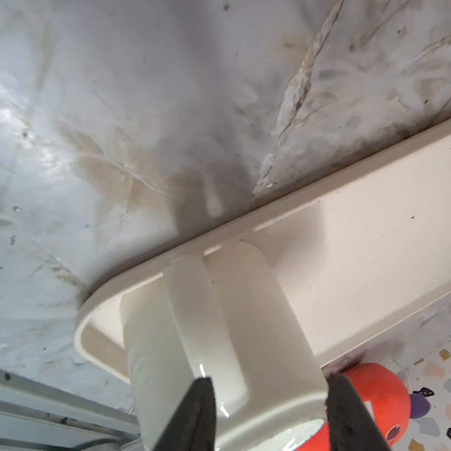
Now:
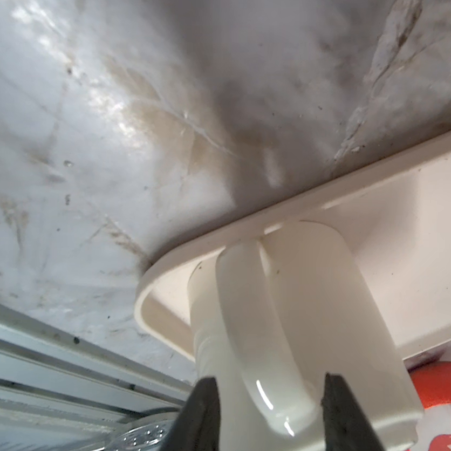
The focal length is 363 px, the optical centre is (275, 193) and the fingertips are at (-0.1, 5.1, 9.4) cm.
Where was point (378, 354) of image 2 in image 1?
[298, 358]
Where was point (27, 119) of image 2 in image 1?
out of view
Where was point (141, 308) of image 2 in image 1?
[81, 336]
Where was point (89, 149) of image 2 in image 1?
[37, 195]
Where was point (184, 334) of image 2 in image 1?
[119, 358]
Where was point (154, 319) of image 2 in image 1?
[93, 346]
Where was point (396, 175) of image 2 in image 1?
[308, 203]
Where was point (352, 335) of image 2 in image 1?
[276, 339]
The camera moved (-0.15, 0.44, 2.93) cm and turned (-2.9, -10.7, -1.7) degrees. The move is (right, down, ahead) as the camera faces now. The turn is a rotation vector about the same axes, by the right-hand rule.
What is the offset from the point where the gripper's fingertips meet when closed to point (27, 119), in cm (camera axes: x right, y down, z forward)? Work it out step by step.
Match in image 1: out of view, so can't triangulate
Depth ~ 9.8 cm
Right of the camera = (x - centre x) * depth / focal length = (27 - 275) * 9.8 / 363 = -6.7 cm
Down from the camera = (y - centre y) * depth / focal length = (119 - 193) * 9.8 / 363 = -2.0 cm
Offset = (right, down, depth) - fingertips = (-6.7, -2.0, 9.8) - (-0.1, 5.1, 9.4) = (-6.6, -7.1, 0.4) cm
Would the fingertips close on that exact spot? no
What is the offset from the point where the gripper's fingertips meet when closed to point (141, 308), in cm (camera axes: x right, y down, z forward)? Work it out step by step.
Match in image 1: (81, 336)
Lens distortion: small
With the camera's turn undone = (81, 336) rotated by (2.9, 10.7, 1.7) degrees = (160, 301)
Shift in x = 160 - 141 = 19 px
Pixels from centre = 160 - 275 = -115 px
Depth = (focal length * move right - pixels from centre * move ahead) / shift = (363 * (-0.15) - (-115) * 2.93) / 19 = (-54.45 - (-336.95)) / 19 = 282.5 / 19 = 14.9 cm
Right of the camera ~ -5.5 cm
Down from the camera ~ 4.4 cm
Offset = (right, down, depth) - fingertips = (-5.5, 4.4, 14.9) - (-0.1, 5.1, 9.4) = (-5.4, -0.7, 5.5) cm
Would the fingertips close on that exact spot? no
